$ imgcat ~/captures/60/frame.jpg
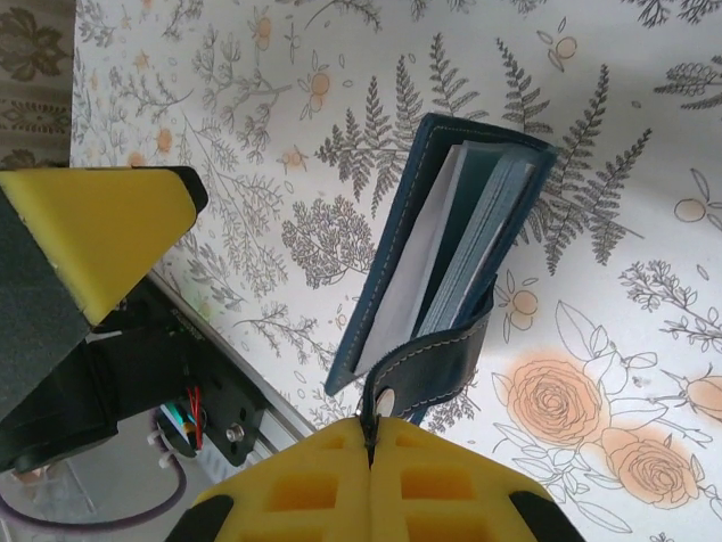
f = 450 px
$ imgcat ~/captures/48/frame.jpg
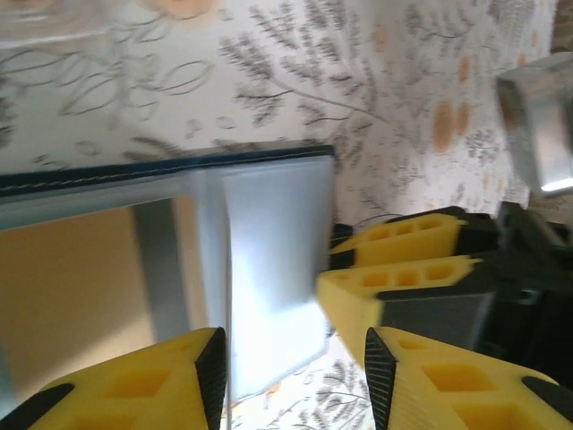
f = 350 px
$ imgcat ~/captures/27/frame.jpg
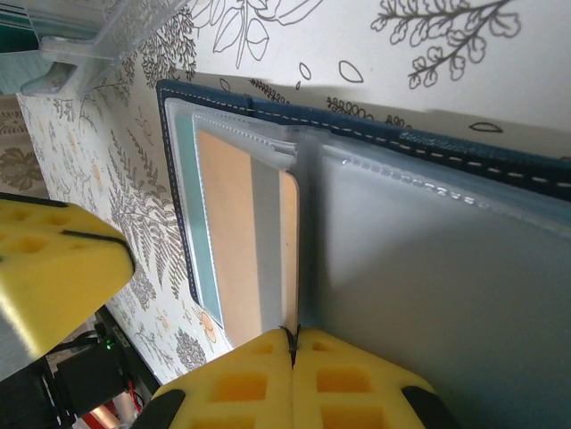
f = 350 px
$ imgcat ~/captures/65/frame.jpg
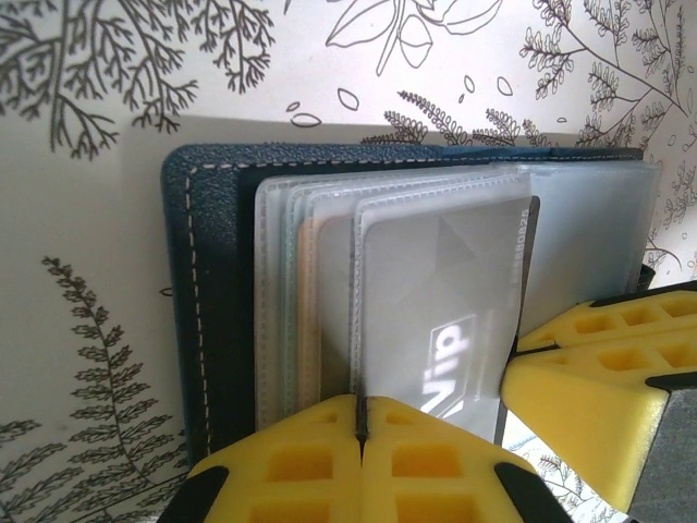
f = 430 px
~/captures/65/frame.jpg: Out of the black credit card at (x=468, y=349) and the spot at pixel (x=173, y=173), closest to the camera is the spot at pixel (x=173, y=173).
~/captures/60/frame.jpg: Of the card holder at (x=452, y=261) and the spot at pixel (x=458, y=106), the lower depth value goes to the card holder at (x=452, y=261).
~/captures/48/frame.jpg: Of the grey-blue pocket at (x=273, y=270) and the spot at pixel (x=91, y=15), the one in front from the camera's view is the spot at pixel (x=91, y=15).
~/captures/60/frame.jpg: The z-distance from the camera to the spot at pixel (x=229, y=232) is 31 cm.
